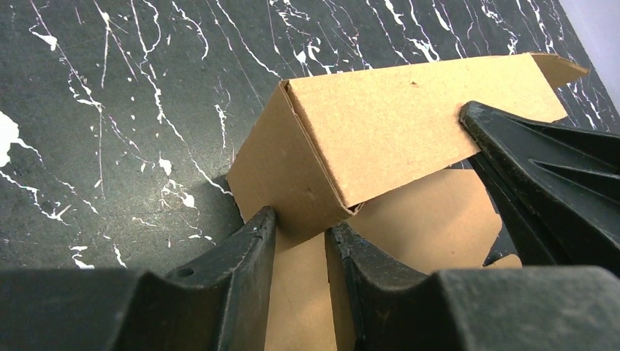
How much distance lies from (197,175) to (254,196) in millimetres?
40

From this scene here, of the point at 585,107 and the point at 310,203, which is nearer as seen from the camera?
the point at 310,203

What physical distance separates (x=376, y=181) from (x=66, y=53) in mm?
166

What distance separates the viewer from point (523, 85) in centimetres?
17.9

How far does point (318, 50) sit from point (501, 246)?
0.24m

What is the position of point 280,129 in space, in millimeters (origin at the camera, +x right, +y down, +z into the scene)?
(-9, -18, 117)

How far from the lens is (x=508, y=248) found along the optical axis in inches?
11.48

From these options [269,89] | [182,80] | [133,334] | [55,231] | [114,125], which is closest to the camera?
[133,334]

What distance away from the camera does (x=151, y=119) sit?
0.17 m

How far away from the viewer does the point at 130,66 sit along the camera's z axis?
171 mm

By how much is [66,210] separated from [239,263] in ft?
0.36

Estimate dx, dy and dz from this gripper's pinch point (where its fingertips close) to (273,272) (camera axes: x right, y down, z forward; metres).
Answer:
(-0.015, 0.035, 0.029)

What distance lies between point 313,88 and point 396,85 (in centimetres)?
4.1

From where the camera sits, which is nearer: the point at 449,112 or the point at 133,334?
the point at 133,334

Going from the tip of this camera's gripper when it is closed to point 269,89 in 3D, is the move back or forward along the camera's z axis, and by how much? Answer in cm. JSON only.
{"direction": "forward", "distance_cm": 5.9}

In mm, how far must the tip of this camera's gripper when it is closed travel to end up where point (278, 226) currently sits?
11

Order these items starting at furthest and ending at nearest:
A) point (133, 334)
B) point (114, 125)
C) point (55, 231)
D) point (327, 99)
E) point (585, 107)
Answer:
point (585, 107) > point (114, 125) > point (55, 231) > point (327, 99) > point (133, 334)

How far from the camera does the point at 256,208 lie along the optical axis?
16.0 cm

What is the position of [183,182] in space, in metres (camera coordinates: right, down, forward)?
(-0.065, 0.002, 0.169)

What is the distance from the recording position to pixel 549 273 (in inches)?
1.35

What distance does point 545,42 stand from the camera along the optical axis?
445 millimetres

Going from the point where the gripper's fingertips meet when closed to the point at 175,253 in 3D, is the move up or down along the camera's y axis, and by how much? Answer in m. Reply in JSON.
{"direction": "down", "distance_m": 0.020}

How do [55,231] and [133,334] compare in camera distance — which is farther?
[55,231]

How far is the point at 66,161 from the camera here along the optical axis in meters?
0.15

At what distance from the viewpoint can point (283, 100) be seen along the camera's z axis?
109 mm

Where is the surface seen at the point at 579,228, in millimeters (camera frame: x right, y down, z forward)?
(99, 18, 113)

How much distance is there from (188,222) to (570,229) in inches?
6.56
